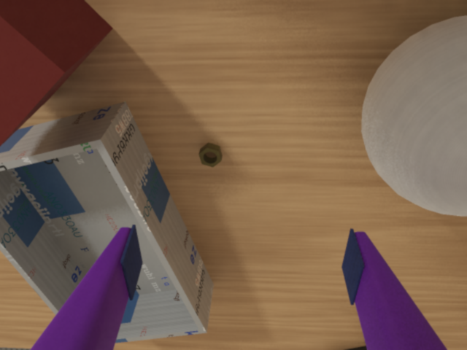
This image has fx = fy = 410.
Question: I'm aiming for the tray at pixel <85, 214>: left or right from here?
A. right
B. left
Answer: B.

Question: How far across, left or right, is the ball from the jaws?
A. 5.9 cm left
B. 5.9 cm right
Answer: B.

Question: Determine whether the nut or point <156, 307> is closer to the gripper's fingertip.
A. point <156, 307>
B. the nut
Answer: B.

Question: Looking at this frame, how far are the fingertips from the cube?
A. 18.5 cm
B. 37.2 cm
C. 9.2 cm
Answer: C.

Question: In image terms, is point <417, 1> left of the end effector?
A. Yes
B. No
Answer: B.

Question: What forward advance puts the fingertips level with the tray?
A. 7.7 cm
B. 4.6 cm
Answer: A.

